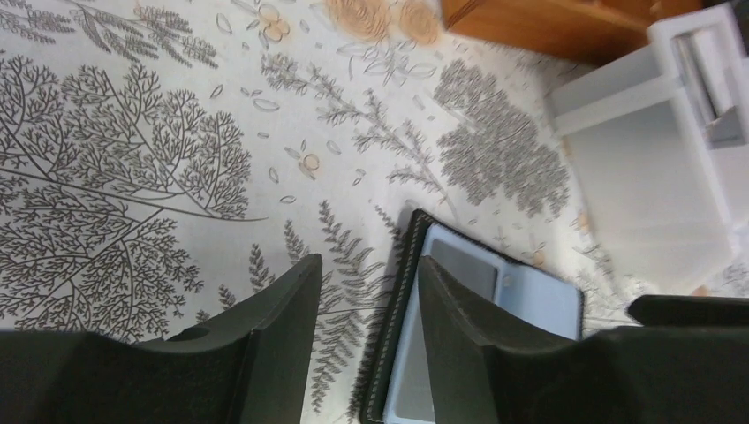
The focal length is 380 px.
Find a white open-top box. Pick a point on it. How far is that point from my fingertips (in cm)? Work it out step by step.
Where the fingertips would meet: at (370, 264), depth ≈ 14.9 cm
White open-top box: at (645, 177), depth ≈ 24.1 cm
Forward = object depth - fingertip depth = 24.1 - 14.9 = 9.2 cm
Right of the fingertips ≈ 17.5 cm
Down from the fingertips ≈ -4.4 cm
Straight-line distance = sqrt(forward^2 + right^2 + down^2) = sqrt(9.2^2 + 17.5^2 + (-4.4)^2) = 20.3 cm
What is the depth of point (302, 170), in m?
0.17
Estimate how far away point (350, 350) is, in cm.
17.4
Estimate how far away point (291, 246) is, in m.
0.17
